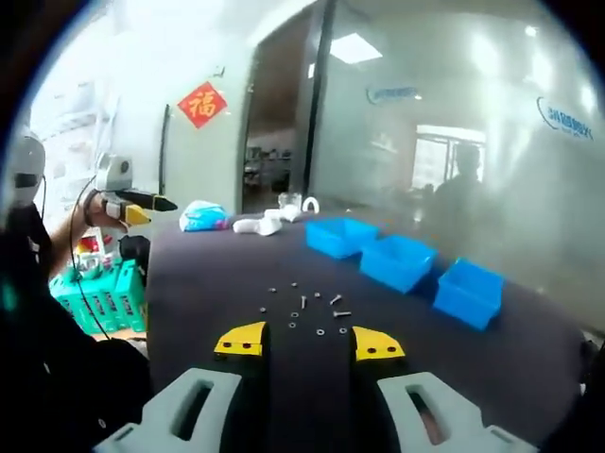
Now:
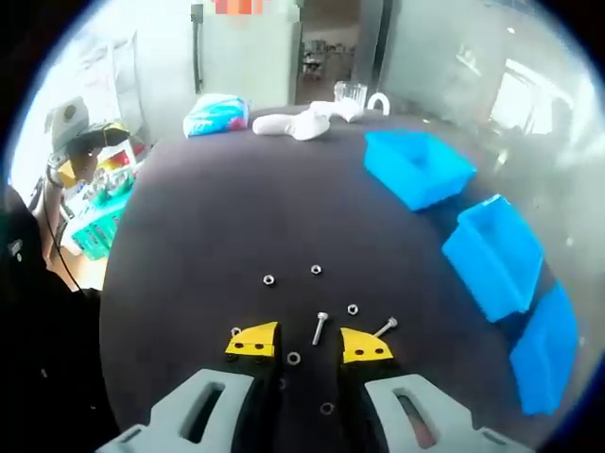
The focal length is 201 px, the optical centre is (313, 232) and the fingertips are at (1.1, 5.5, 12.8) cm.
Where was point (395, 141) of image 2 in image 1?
[324, 224]
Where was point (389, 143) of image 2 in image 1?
[321, 227]
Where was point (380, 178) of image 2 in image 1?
[317, 248]
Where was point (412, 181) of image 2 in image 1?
[336, 244]
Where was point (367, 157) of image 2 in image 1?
[308, 238]
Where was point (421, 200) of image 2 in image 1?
[342, 252]
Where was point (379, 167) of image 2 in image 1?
[315, 242]
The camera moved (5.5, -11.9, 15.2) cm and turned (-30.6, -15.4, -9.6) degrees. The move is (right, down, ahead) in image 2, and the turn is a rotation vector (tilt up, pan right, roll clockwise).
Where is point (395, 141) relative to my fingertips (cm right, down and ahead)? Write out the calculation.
In image 1: (324, 224)
Lens distortion: too large to triangulate
Estimated depth ≈ 26.8 cm
Right of the camera ≈ 12.6 cm
Down from the camera ≈ -14.1 cm
From the fingertips = (right, down, depth) - fingertips = (12.6, -14.1, 26.8) - (1.1, 5.5, 12.8) = (11.5, -19.6, 14.0) cm
Would the fingertips close on that exact spot? no
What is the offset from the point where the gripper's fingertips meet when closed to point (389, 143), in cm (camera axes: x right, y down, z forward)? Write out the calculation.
In image 1: (321, 227)
Lens distortion: too large to triangulate
Estimated depth ≈ 26.6 cm
Right of the camera ≈ 11.5 cm
Down from the camera ≈ -13.4 cm
From the fingertips = (right, down, depth) - fingertips = (11.5, -13.4, 26.6) - (1.1, 5.5, 12.8) = (10.4, -18.9, 13.8) cm
Would the fingertips close on that exact spot? no
